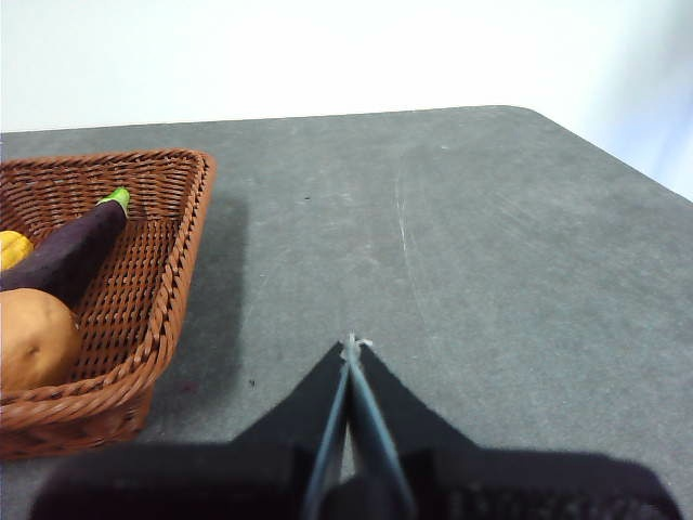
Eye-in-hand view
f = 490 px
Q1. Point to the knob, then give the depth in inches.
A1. Can't see any knob

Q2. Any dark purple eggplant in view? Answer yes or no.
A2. Yes

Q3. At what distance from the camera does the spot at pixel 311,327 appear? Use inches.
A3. 13.1

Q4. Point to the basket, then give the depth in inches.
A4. 130,282, 14.2 inches

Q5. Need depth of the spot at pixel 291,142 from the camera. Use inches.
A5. 25.6

